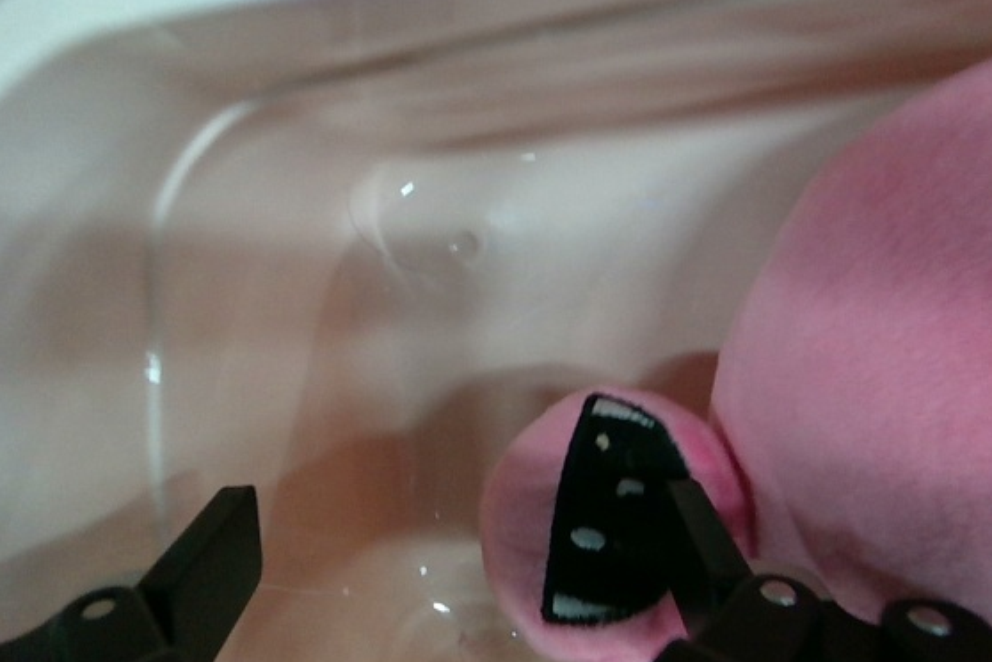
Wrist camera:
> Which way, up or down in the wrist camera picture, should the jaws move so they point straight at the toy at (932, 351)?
Up
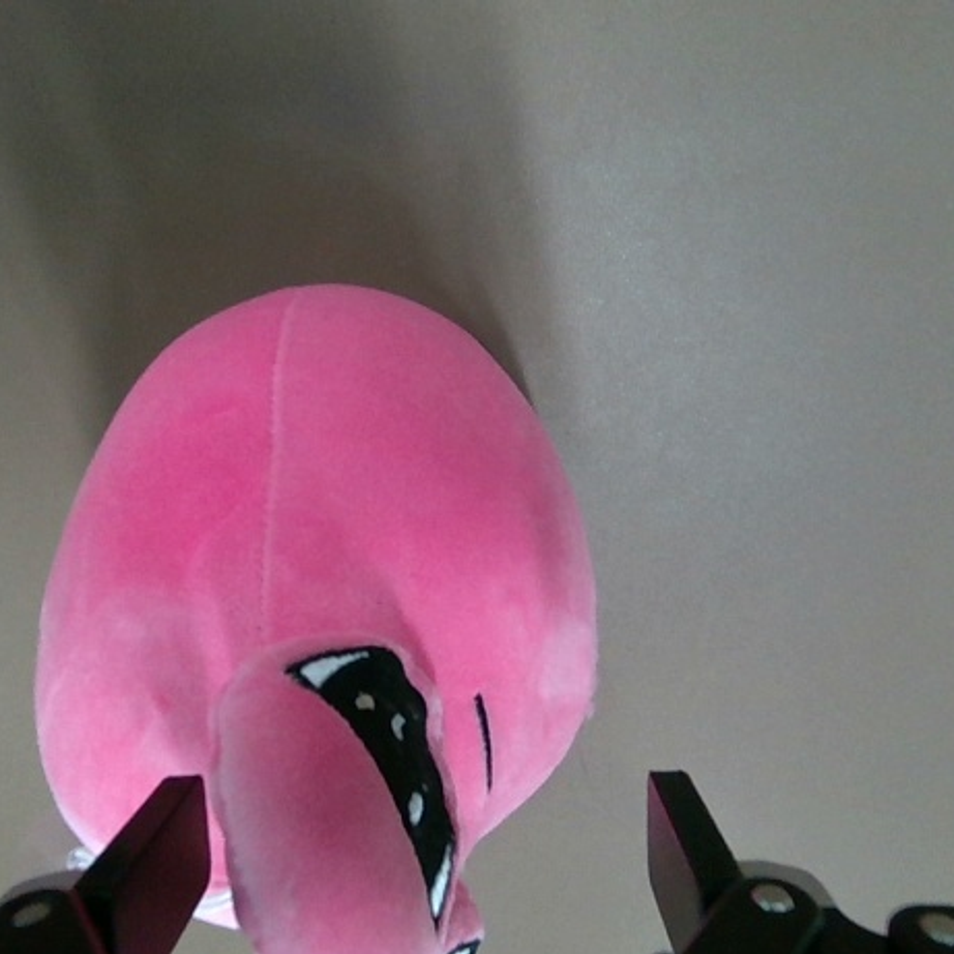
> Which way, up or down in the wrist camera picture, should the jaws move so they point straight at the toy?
Up
